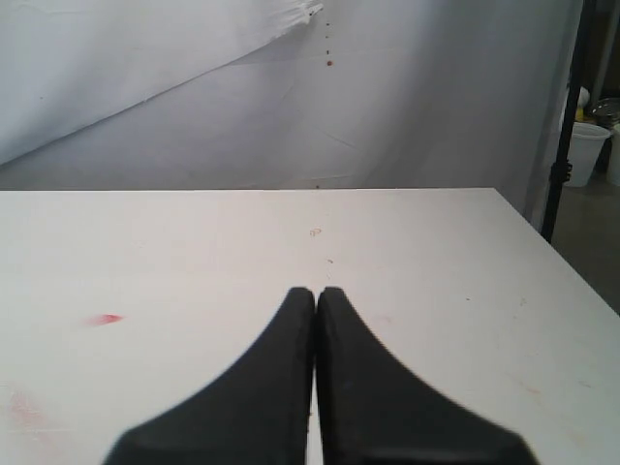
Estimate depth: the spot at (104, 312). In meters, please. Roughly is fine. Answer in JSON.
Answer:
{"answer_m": 0.44}
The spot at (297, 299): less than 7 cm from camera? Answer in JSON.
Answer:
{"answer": false}
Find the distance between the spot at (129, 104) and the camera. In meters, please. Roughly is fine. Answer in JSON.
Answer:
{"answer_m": 0.92}
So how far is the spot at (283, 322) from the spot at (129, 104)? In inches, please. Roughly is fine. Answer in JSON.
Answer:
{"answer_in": 36}
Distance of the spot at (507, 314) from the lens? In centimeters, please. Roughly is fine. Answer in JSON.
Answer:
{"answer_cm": 46}
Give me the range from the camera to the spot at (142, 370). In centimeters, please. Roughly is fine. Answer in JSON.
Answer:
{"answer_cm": 38}
